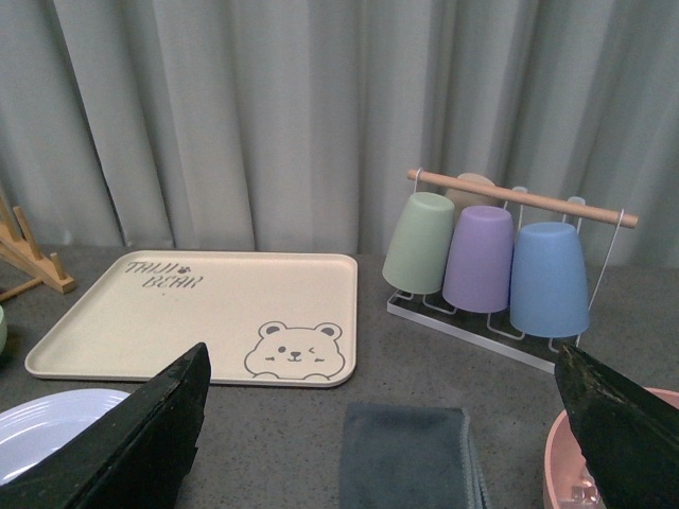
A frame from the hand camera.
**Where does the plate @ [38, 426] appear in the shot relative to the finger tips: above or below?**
The plate @ [38, 426] appears below the finger tips in the shot.

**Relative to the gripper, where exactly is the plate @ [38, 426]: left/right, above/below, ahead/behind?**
It needs 28.6 centimeters to the left, 25.7 centimeters down and 18.0 centimeters forward.

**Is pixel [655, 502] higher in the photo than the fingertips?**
No.

